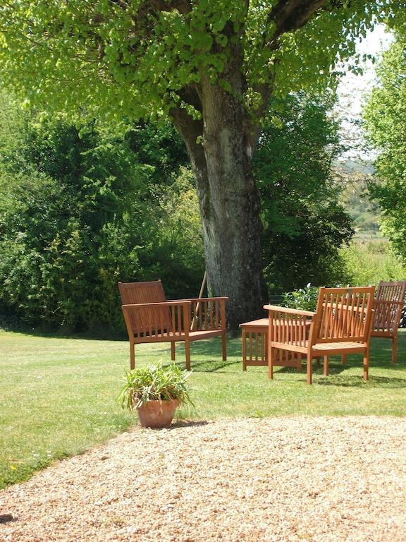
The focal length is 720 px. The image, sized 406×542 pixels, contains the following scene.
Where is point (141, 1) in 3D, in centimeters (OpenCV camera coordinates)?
(-113, -494, 1318)

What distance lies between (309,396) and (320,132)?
67.7ft

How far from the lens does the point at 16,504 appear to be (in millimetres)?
4410

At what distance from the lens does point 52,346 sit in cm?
1703

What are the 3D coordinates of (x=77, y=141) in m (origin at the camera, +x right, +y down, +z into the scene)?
(-3.84, -3.95, 21.92)

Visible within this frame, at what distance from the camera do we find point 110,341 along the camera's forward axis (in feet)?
58.9

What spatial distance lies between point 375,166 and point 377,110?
2.31m

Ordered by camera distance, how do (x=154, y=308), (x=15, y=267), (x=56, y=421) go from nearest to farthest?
(x=56, y=421) < (x=154, y=308) < (x=15, y=267)

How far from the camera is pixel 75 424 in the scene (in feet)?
21.2

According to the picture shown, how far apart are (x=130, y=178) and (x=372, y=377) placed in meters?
14.9

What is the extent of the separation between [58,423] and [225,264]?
27.3 feet

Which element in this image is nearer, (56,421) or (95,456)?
(95,456)

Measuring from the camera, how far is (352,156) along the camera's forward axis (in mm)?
30531

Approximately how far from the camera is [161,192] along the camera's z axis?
86.1 ft

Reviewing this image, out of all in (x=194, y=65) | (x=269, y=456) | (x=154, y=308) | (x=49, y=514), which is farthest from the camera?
(x=194, y=65)

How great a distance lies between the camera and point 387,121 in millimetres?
26750

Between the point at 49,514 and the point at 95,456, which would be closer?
the point at 49,514

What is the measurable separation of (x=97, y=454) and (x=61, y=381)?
4068 millimetres

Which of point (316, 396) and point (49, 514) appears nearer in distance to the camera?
point (49, 514)

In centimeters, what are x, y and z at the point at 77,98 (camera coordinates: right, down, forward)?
(-255, -352, 1466)

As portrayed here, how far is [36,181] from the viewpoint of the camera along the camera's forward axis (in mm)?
20984

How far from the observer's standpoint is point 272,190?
86.6ft

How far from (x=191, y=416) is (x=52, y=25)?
985 cm
